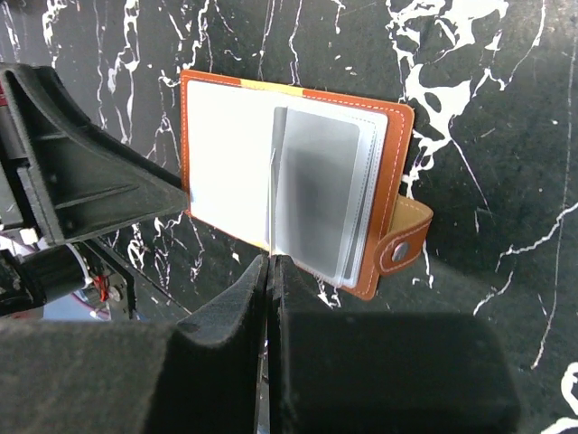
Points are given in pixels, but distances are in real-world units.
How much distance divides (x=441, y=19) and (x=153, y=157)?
9.02 inches

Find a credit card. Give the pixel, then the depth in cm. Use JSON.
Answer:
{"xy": [271, 194], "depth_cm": 20.6}

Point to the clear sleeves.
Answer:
(318, 190)

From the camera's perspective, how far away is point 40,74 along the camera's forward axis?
216 millimetres

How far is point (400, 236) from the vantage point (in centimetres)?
14.4

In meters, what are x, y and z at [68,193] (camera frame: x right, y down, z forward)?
(-0.136, -0.016, 0.216)

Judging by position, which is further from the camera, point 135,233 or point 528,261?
point 135,233

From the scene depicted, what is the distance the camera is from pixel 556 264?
141mm

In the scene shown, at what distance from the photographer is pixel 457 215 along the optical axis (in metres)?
0.159

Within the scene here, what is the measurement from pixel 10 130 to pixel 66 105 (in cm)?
4.2

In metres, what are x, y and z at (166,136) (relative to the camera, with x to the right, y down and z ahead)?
(-0.093, -0.063, 0.269)

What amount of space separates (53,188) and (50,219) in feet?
0.060

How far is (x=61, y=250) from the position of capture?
1.352ft

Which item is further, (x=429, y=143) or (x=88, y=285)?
(x=88, y=285)

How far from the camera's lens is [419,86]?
0.496ft

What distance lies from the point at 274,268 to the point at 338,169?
0.077 m

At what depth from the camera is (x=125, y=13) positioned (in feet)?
0.823

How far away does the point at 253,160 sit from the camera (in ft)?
0.689

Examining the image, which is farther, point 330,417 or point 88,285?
point 88,285
